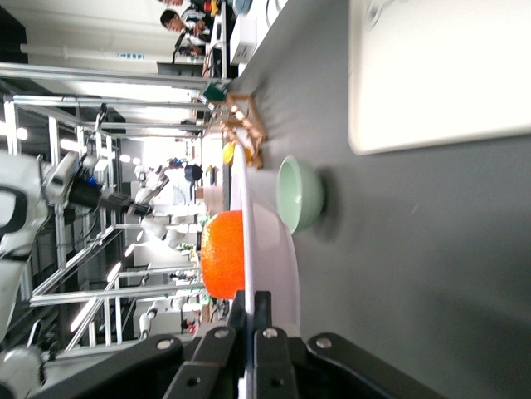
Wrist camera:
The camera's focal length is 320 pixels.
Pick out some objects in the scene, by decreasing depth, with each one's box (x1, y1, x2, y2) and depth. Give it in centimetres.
white box: [230, 16, 257, 65], 108.2 cm
yellow fruit: [222, 141, 235, 165], 99.7 cm
light green bowl: [276, 155, 324, 234], 51.2 cm
white tray: [348, 0, 531, 155], 30.8 cm
orange fruit: [201, 210, 245, 299], 21.8 cm

